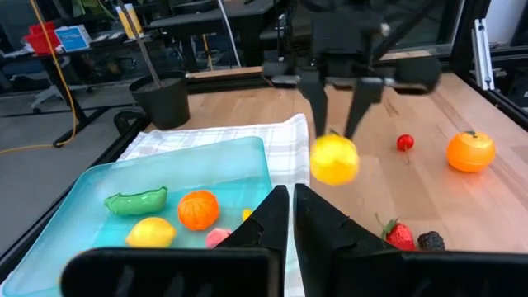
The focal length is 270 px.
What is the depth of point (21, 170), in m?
2.151
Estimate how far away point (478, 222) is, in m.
0.300
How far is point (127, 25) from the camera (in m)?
1.844
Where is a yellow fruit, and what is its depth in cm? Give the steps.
Location: (153, 233)
Opposite edges: (130, 232), (176, 232)
Size in the image = 176 - 130 = 46 px
True size ≈ 5.1 cm
Distance from the camera = focal length · true size / size in the image = 270 · 5.1 / 46 = 29.9 cm
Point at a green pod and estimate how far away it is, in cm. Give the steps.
Location: (142, 203)
Opposite edges: (107, 207), (166, 198)
Size in the image = √((166 - 107)² + (207 - 198)²) = 60 px
True size ≈ 8.3 cm
Distance from the camera = focal length · true size / size in the image = 270 · 8.3 / 60 = 37.4 cm
